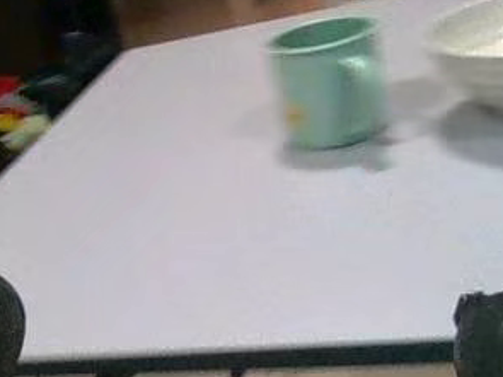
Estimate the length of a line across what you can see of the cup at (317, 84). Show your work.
True size ≈ 7.3 cm
Endpoints: (281, 88), (381, 77)
Size in the image = √((381 - 281)² + (88 - 77)²) = 101 px
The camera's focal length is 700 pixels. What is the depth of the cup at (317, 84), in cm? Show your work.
Depth = focal length × true size / size in the image = 700 × 7.3 / 101 = 50.6 cm
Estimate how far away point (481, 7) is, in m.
0.535
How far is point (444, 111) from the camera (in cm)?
53.4
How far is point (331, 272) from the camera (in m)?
0.391
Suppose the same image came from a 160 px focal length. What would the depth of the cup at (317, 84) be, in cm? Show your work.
Depth = focal length × true size / size in the image = 160 × 7.3 / 101 = 11.6 cm
